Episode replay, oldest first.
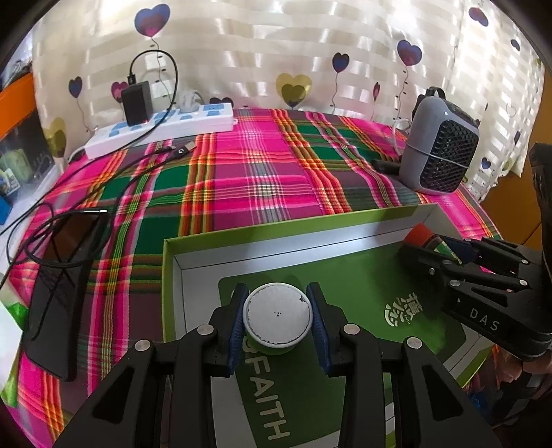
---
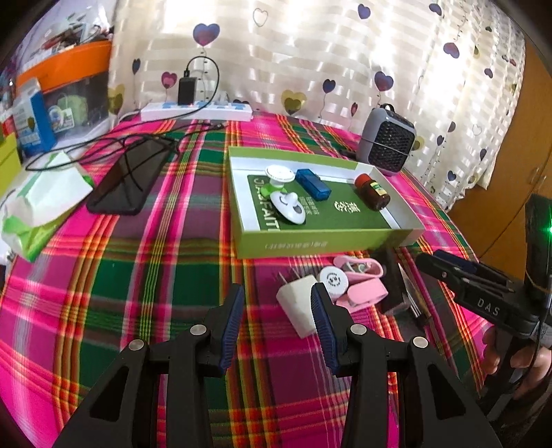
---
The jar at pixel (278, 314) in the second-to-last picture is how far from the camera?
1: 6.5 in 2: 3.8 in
2: 3.8 in
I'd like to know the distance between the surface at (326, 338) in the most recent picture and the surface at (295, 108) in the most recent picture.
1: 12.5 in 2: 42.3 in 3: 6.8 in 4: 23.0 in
4: 23.0 in
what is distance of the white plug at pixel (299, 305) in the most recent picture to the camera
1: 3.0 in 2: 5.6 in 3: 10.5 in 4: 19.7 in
2: 5.6 in
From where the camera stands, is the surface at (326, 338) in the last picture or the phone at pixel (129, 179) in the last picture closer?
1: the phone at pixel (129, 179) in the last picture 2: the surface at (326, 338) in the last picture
2: the surface at (326, 338) in the last picture
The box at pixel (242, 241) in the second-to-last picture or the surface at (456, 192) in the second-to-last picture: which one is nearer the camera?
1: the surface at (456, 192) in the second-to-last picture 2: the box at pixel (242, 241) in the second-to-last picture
2: the box at pixel (242, 241) in the second-to-last picture
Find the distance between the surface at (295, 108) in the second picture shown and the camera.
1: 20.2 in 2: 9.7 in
1: 20.2 in
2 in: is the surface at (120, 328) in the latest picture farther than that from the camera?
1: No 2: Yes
2: Yes
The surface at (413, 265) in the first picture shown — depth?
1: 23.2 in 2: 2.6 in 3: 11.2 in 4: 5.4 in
4: 5.4 in
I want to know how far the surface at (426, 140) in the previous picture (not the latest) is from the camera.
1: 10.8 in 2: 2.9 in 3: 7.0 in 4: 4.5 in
3: 7.0 in
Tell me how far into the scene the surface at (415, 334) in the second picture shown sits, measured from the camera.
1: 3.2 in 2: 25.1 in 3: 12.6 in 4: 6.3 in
4: 6.3 in
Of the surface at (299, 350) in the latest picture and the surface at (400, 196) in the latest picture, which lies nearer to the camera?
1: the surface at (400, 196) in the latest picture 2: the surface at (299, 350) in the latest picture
2: the surface at (299, 350) in the latest picture
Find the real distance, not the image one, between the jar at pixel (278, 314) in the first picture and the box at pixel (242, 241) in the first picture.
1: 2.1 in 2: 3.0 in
1: 2.1 in
